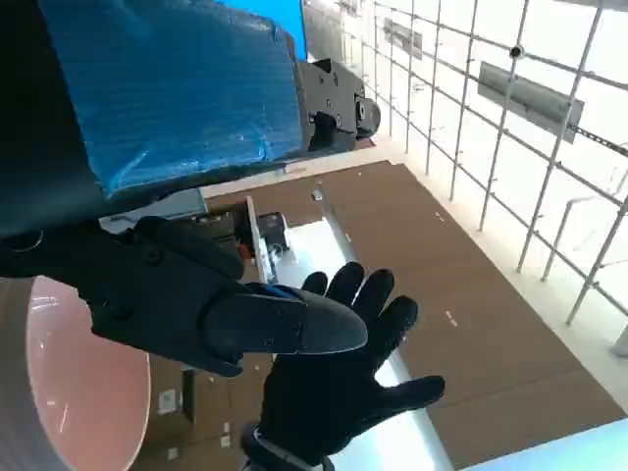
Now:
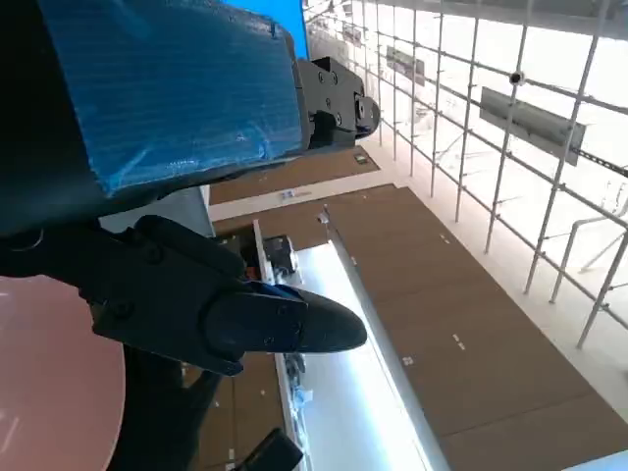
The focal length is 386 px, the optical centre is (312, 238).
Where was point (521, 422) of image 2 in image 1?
[510, 396]
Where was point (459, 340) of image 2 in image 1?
[452, 317]
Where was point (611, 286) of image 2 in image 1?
[602, 264]
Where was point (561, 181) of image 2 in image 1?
[557, 158]
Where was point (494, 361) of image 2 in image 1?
[485, 337]
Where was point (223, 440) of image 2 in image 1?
[218, 414]
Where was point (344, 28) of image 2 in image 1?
[341, 0]
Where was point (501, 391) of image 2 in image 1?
[492, 366]
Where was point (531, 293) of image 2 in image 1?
[523, 271]
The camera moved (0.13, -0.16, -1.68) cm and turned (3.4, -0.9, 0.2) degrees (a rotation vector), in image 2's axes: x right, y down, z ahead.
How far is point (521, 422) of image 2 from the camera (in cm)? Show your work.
In image 1: (510, 396)
Lens distortion: small
Without the rotation = (510, 396) rotated by (-3.4, 0.9, -0.2) degrees = (524, 424)
Shift in x = 524 - 521 = 3 px, too small to triangulate
Estimated depth ≈ 203.2 cm
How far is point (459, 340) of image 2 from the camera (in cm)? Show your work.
In image 1: (452, 317)
Lens distortion: small
Without the rotation = (452, 317) rotated by (-3.4, 0.9, -0.2) degrees = (461, 341)
Shift in x = 461 - 459 = 2 px, too small to triangulate
Estimated depth ≈ 246.1 cm
